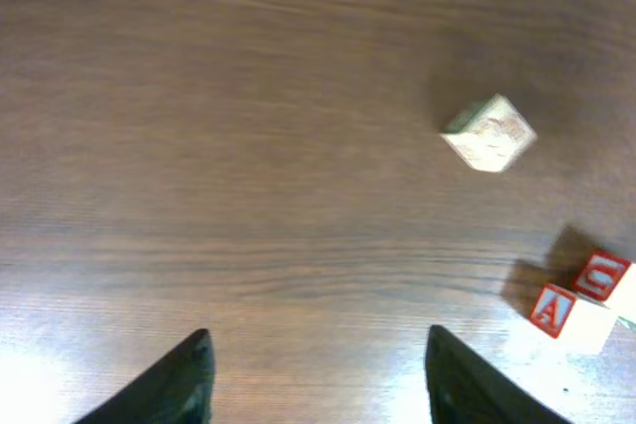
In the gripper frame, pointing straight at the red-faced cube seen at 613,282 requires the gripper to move down.
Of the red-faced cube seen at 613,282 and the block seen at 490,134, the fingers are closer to the block.
